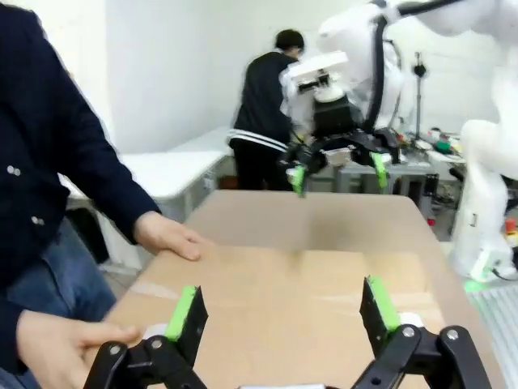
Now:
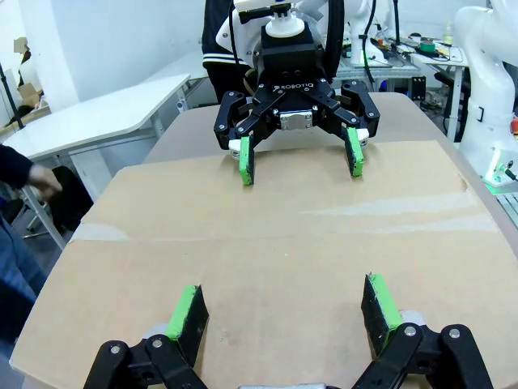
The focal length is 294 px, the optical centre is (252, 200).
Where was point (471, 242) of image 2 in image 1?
hidden
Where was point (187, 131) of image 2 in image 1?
[216, 213]
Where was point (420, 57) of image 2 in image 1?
[435, 154]
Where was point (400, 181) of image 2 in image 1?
hidden
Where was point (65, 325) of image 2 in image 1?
hidden
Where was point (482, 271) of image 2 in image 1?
hidden
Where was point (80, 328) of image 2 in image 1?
hidden
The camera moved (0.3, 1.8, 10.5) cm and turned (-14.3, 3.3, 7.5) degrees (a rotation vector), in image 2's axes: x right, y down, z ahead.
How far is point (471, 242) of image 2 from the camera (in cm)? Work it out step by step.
In image 1: hidden, so can't triangulate
Estimated depth ≈ 17.0 cm
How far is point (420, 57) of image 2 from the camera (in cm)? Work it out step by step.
In image 1: (435, 154)
Lens distortion: too large to triangulate
Estimated depth ≈ 115.7 cm
